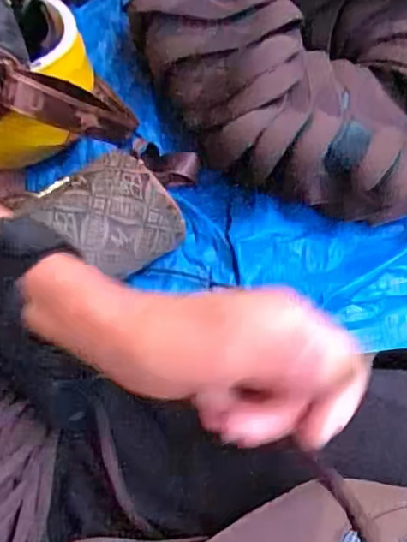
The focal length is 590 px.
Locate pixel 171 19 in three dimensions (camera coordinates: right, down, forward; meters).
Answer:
(-0.038, -0.330, 0.830)

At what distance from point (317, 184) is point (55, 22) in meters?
0.367

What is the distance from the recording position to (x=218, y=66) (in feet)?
2.669

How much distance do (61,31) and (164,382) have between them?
61.2 cm

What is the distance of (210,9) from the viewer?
2.609 ft

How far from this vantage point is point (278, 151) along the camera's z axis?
0.735m

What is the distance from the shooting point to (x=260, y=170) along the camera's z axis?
75.5 cm

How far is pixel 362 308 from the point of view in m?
0.728

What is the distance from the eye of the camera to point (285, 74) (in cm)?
69.8

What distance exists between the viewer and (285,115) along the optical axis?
0.708 metres

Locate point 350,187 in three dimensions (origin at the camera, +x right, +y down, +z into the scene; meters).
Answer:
(0.182, -0.101, 0.728)

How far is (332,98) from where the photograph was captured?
686 mm

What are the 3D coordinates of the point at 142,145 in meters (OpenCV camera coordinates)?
(-0.077, -0.165, 0.825)

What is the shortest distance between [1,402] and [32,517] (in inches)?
2.26

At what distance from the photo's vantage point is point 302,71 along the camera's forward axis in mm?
691

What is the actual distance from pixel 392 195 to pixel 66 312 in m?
0.566
